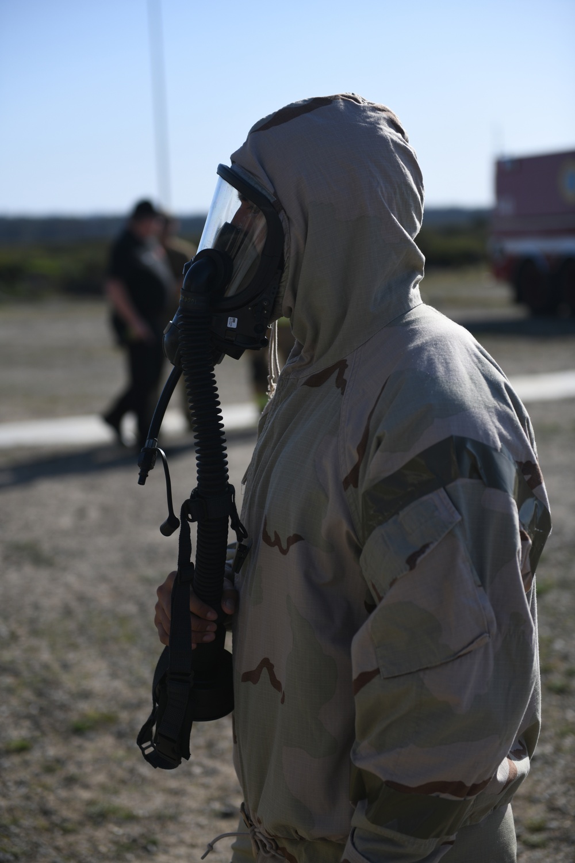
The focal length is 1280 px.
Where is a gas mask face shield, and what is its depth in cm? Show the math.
Position in the image: (234, 268)
Edge pixels: (217, 362), (248, 182)
Size in pixels = √((248 − 217)² + (362 − 182)²) = 183 px
Actual size ≈ 18.2 cm
Distance = focal length × actual size / size in pixels = 1280 × 18.2 / 183 = 127.3 cm
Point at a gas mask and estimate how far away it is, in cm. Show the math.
Position in the image: (193, 355)
Edge pixels: (176, 764), (236, 174)
Size in pixels = √((236 − 176)² + (764 − 174)²) = 593 px
Actual size ≈ 60.2 cm
Distance = focal length × actual size / size in pixels = 1280 × 60.2 / 593 = 129.9 cm
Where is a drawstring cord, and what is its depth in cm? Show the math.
Position in the image: (255, 836)
Edge pixels: (212, 839), (277, 843)
Size in pixels = √((277 − 212)² + (843 − 839)²) = 65 px
Actual size ≈ 6.5 cm
Distance = focal length × actual size / size in pixels = 1280 × 6.5 / 65 = 128.0 cm
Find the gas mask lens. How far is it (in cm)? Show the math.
Position in the image: (236, 233)
Edge pixels: (222, 177), (245, 286)
Size in pixels = √((245 − 222)² + (286 − 177)²) = 111 px
Actual size ≈ 11.2 cm
Distance = focal length × actual size / size in pixels = 1280 × 11.2 / 111 = 129.2 cm
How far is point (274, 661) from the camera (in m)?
1.255
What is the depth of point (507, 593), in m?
1.109
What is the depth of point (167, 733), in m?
1.341
